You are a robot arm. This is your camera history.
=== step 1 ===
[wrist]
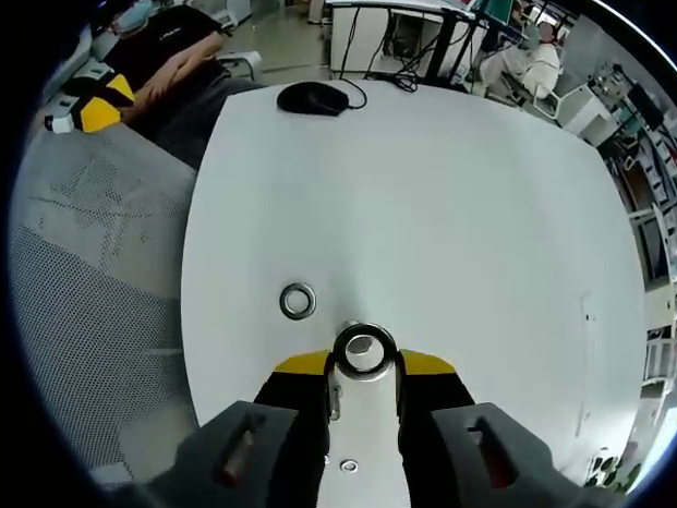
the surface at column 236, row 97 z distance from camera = 331 millimeters
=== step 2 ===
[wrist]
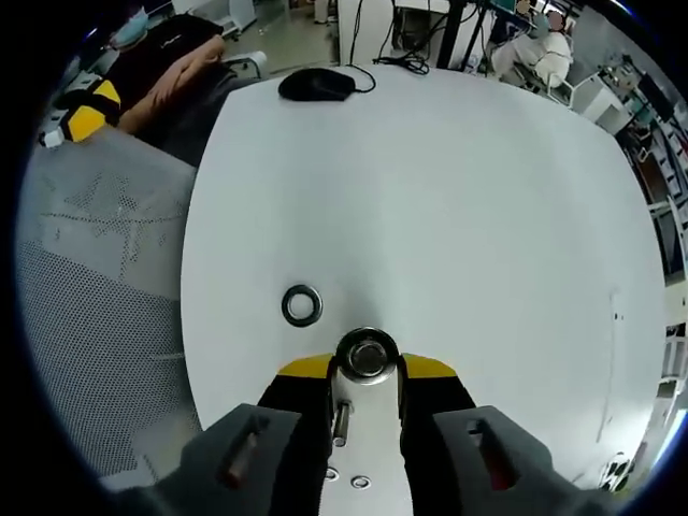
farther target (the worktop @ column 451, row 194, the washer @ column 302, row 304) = the worktop
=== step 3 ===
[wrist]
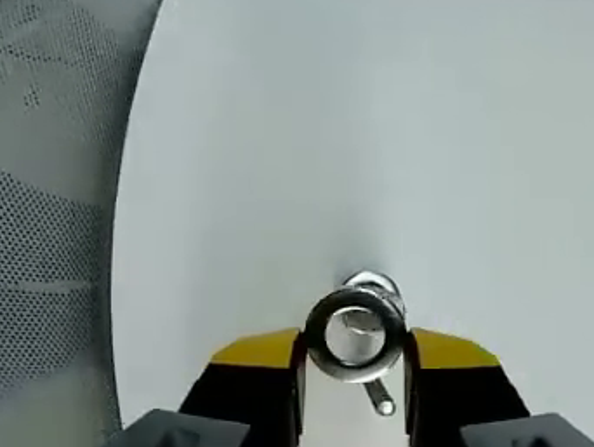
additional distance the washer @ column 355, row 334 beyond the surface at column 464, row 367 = 135 millimeters
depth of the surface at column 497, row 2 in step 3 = 242 millimeters
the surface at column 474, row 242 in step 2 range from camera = 205 millimeters
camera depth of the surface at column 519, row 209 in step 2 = 217 millimeters
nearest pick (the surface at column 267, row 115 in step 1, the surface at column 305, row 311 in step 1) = the surface at column 305, row 311 in step 1
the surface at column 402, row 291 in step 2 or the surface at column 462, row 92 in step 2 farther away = the surface at column 462, row 92 in step 2
